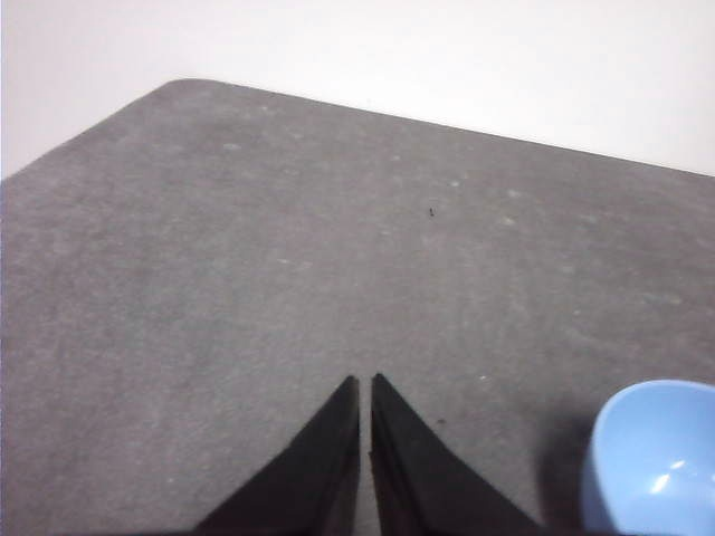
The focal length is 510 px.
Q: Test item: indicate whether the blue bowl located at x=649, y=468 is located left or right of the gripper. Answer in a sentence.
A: To line up with the blue bowl located at x=649, y=468, the gripper must shift right.
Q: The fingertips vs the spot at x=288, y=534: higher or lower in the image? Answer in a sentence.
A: The fingertips are higher in the image.
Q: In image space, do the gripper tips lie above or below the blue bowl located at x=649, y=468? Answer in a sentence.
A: The gripper tips appear above the blue bowl located at x=649, y=468 in the picture.
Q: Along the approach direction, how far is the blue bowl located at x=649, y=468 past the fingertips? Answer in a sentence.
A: The remaining forward travel before the fingers are even with the blue bowl located at x=649, y=468 is 0.097 metres.
